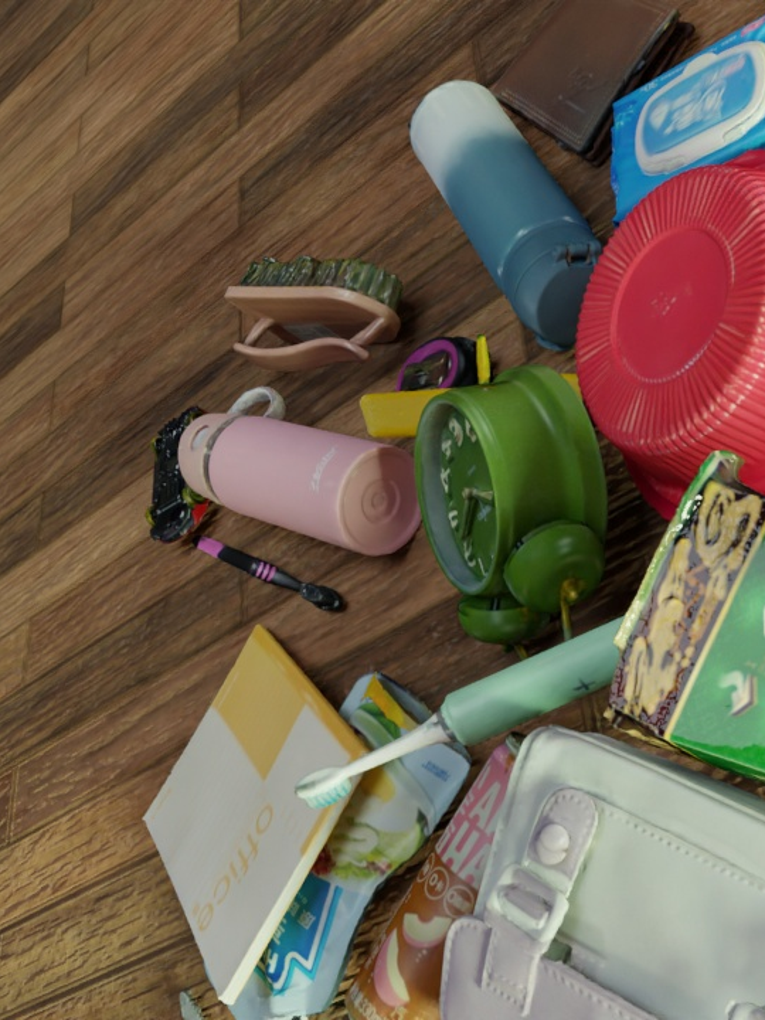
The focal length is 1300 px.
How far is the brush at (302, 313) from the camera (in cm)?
86.7
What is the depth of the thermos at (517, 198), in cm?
77.5
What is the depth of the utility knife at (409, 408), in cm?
72.5
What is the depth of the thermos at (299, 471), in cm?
81.6
